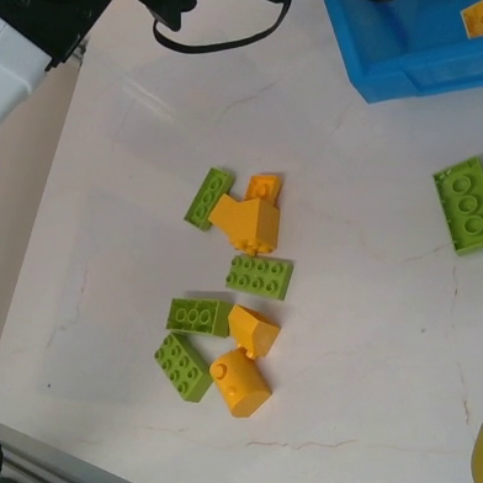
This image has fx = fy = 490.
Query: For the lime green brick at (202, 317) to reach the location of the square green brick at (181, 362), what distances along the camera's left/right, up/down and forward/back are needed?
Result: 0.019 metres left, 0.042 metres down, 0.001 metres back
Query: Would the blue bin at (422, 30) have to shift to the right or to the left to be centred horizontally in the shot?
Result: left
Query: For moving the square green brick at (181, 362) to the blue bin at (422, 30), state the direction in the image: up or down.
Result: up
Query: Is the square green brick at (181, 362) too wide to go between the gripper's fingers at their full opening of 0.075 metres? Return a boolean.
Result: false
